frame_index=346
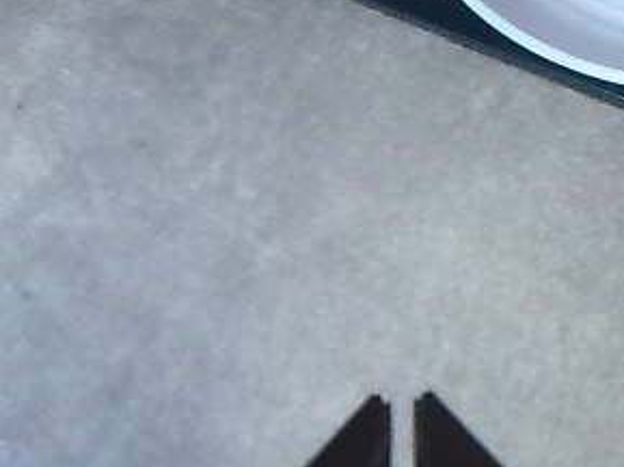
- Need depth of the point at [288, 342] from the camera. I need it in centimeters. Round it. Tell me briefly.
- Depth: 30 cm.
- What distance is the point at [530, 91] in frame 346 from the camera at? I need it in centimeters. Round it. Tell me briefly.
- Approximately 27 cm.
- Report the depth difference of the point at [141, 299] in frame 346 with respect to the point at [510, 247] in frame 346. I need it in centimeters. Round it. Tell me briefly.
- Something like 6 cm.
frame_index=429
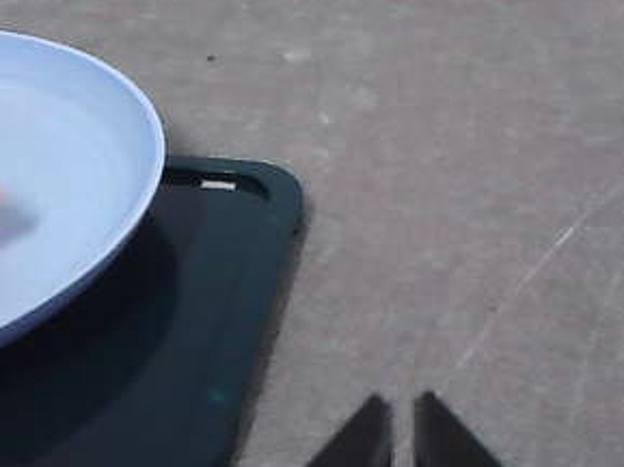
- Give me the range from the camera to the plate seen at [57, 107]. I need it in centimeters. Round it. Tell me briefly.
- 39 cm.
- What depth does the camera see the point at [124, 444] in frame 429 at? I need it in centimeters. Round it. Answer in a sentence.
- It's roughly 27 cm from the lens.
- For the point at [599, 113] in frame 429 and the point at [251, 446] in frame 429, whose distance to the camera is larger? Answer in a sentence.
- That would be the point at [599, 113] in frame 429.
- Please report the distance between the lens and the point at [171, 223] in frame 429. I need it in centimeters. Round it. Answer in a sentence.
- Its depth is about 35 cm.
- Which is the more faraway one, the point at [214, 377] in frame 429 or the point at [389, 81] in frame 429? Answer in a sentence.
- It would be the point at [389, 81] in frame 429.
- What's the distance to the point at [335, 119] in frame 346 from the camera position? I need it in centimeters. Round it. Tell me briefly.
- Close to 30 cm.
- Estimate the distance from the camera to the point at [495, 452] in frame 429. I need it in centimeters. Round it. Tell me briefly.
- Estimated at 27 cm.
